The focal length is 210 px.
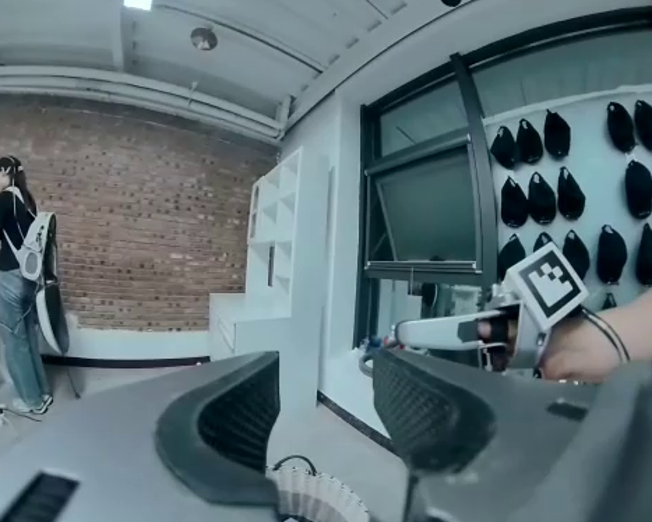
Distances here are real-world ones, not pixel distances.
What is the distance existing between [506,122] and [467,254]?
880 mm

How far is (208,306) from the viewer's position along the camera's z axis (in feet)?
6.470

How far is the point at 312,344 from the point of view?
1.406 meters

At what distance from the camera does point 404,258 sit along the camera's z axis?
5.422 ft

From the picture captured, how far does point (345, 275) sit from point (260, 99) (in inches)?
84.89

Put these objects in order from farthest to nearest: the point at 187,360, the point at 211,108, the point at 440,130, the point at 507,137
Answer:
the point at 187,360 > the point at 211,108 > the point at 440,130 > the point at 507,137

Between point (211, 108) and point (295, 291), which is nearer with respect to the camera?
point (295, 291)

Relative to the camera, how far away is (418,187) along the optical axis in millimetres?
1429

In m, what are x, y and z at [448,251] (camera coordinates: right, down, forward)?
(0.860, -0.053, 1.341)

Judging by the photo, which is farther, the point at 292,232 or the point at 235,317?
the point at 292,232

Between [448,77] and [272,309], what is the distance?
219.8 cm

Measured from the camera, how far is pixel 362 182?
1.644m

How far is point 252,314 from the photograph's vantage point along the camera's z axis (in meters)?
1.257

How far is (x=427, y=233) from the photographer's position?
144.2 cm

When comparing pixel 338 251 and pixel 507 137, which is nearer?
pixel 507 137

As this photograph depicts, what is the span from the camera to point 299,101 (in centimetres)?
188.2

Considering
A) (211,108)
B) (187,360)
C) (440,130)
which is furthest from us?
(187,360)

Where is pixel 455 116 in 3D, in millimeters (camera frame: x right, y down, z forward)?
(941, -1026, 1154)

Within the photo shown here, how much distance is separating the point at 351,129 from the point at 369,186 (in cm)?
54.0

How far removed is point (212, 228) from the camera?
77.77 inches

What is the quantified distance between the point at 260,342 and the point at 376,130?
1998mm

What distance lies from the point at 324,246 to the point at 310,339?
0.654 metres

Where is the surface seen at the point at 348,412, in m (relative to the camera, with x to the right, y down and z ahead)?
(0.151, 1.057, 1.295)
